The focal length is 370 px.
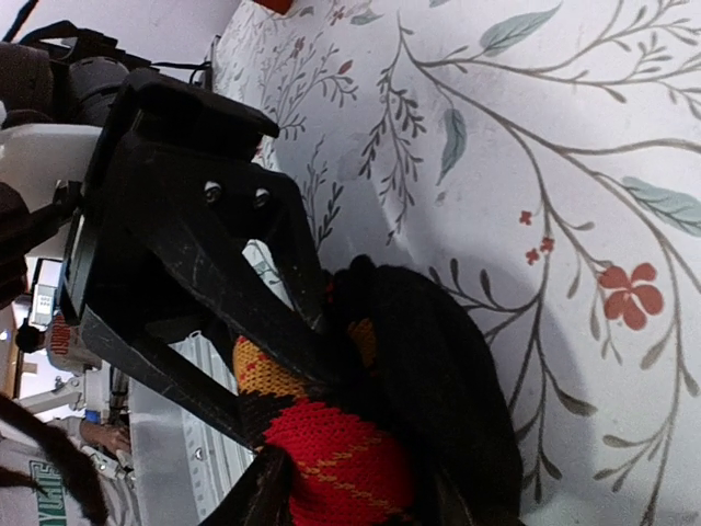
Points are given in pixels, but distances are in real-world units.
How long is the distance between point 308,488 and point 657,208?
0.099m

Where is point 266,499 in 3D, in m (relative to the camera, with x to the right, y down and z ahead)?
(-0.017, 0.048, 0.063)

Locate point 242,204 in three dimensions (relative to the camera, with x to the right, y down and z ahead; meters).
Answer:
(-0.035, -0.018, 0.113)

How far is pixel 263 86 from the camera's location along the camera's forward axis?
0.876 feet

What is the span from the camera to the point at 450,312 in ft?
0.308

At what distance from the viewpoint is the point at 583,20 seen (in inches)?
3.11

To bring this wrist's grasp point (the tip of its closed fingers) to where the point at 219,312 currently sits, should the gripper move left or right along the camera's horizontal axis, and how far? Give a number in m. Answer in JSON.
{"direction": "left", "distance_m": 0.034}

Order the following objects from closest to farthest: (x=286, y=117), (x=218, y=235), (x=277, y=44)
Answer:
(x=218, y=235)
(x=286, y=117)
(x=277, y=44)

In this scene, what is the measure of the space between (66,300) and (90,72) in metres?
0.110

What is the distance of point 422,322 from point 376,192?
65 millimetres

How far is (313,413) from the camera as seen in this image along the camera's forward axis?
80mm

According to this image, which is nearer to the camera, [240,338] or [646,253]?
[646,253]

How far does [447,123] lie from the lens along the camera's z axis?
0.117 metres

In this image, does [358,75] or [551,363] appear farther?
[358,75]

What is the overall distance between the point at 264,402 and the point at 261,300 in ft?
0.085

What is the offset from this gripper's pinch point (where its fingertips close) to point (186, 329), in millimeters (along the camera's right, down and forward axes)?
(-63, -27, 34)

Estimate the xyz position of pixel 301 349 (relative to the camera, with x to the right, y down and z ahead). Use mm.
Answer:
(-12, 21, 86)

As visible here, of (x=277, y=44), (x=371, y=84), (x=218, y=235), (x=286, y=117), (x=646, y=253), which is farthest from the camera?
(x=277, y=44)

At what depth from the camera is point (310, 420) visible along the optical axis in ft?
0.261

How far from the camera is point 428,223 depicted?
11.6 cm

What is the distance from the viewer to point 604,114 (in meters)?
0.074

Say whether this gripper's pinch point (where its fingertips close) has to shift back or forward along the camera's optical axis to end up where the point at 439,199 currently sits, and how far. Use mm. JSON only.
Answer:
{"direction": "forward", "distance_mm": 21}

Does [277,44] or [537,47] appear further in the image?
[277,44]

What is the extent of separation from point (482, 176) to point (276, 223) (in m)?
0.069

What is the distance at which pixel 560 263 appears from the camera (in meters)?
0.081

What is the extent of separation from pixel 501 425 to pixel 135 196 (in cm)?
10.6

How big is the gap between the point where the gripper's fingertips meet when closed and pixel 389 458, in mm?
22
